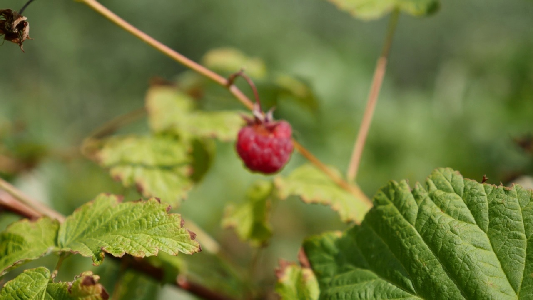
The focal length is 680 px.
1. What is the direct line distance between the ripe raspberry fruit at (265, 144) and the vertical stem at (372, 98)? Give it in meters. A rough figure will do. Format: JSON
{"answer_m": 0.06}
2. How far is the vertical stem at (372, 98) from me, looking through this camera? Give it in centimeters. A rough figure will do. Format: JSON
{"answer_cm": 24}
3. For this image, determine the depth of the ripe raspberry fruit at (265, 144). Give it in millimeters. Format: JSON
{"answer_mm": 205}
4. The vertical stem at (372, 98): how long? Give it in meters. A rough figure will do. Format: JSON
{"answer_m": 0.06}
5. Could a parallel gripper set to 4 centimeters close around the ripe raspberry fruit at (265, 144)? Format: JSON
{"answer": true}
